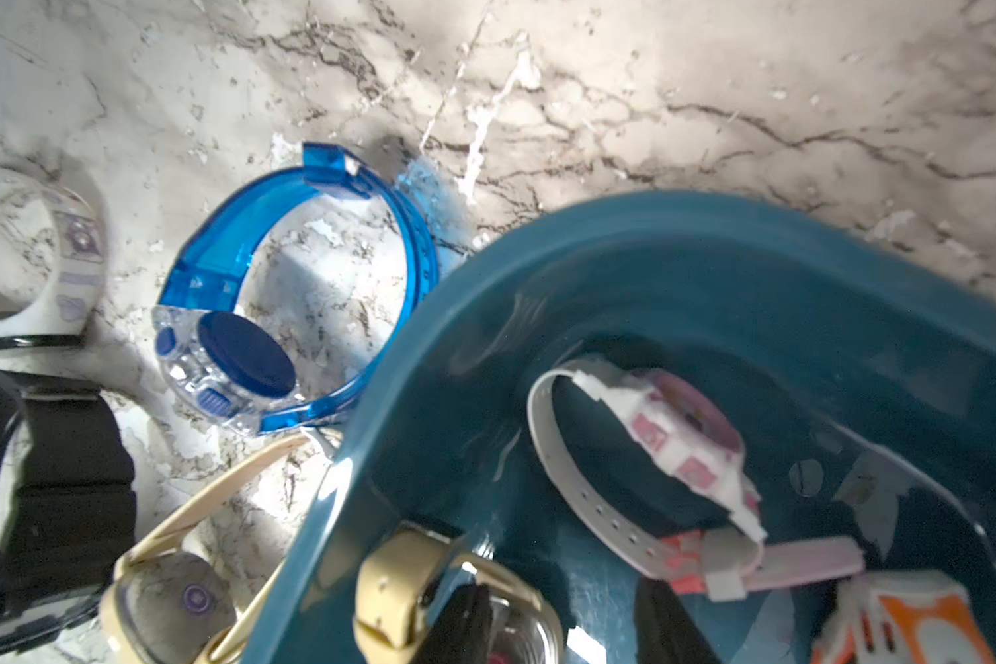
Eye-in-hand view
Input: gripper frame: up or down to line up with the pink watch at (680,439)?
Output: up
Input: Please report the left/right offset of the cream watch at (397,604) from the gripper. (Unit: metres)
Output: left 0.028
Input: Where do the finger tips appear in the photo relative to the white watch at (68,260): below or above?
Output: below
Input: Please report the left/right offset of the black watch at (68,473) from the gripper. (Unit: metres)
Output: left 0.145
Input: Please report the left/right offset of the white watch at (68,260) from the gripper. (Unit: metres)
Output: left 0.161
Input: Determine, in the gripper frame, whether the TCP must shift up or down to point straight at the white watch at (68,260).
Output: up
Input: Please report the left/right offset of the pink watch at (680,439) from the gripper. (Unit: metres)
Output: right 0.028
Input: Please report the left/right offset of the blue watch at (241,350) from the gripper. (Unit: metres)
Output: left 0.089
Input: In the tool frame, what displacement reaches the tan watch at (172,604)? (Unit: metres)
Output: left 0.114, down 0.034, forward 0.025
